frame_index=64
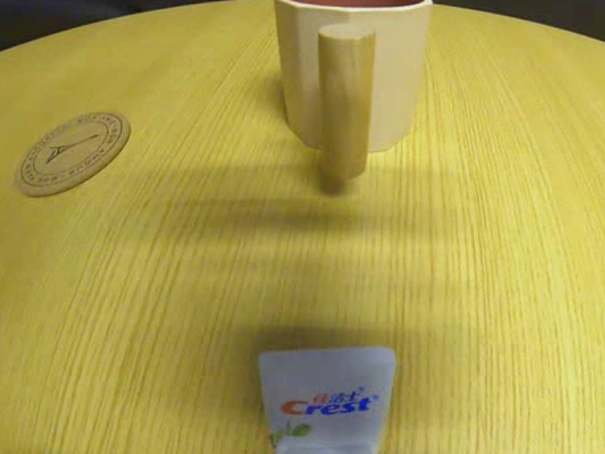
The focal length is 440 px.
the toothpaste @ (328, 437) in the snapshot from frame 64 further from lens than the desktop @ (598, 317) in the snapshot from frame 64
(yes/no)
No.

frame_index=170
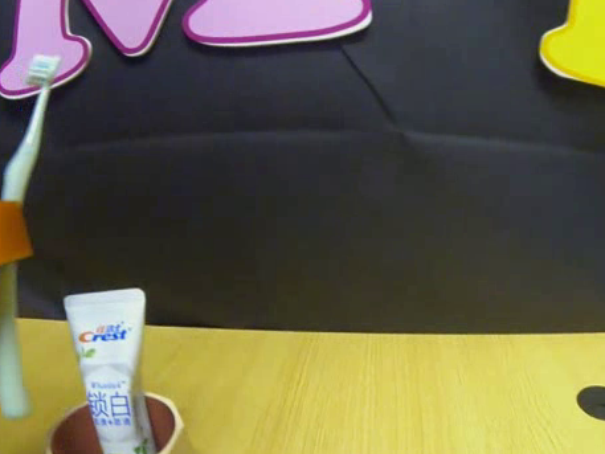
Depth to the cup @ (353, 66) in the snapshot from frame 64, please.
Approx. 0.16 m.

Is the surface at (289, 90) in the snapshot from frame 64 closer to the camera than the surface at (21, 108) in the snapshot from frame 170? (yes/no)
Yes.

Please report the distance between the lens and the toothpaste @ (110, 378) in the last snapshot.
Approx. 0.19 m.

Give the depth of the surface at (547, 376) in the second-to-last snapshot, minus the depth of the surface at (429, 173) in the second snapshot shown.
-0.21 m.

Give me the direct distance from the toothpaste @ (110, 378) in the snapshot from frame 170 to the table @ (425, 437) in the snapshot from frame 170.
Approx. 0.23 m.

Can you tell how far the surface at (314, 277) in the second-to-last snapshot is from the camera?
Approx. 0.19 m.

